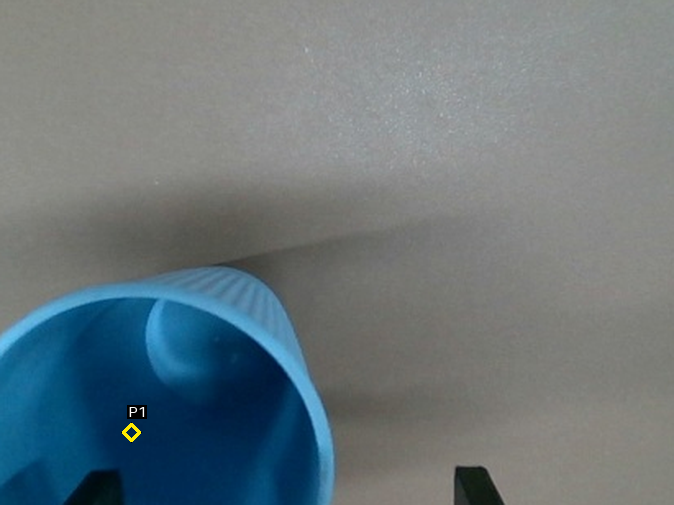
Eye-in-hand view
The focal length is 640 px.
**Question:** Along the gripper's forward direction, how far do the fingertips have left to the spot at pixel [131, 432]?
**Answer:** 48 mm.

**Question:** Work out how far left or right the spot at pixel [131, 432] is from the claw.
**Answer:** Left: 55 mm.

